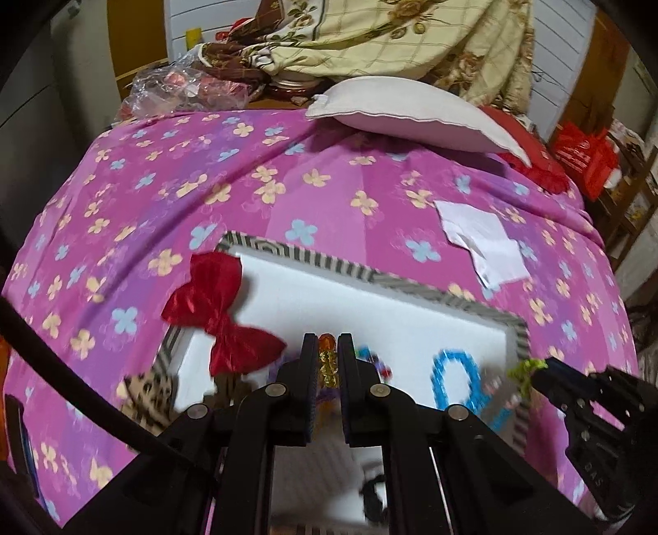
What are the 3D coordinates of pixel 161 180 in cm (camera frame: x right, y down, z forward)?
(-27.7, -15.9, 32.8)

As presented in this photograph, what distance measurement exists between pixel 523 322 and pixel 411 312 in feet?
0.427

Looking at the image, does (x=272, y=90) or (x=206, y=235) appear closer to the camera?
(x=206, y=235)

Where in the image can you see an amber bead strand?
(328, 362)

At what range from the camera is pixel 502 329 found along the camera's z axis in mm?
235

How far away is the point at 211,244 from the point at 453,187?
37.3 centimetres

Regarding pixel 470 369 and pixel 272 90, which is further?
pixel 272 90

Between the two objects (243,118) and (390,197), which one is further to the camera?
(243,118)

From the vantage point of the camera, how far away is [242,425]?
2.40 inches

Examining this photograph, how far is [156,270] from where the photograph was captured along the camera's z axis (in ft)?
0.798

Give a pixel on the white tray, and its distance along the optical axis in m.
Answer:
(370, 301), 0.247 m

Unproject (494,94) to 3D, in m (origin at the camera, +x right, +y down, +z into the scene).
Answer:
(0.576, -0.636, 0.569)

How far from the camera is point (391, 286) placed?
0.233 meters

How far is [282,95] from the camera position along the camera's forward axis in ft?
1.909

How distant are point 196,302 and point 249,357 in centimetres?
6.2

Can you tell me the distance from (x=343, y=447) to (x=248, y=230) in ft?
0.800

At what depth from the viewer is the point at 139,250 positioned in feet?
0.779

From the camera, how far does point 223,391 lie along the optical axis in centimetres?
16.7

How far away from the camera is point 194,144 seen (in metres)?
0.383
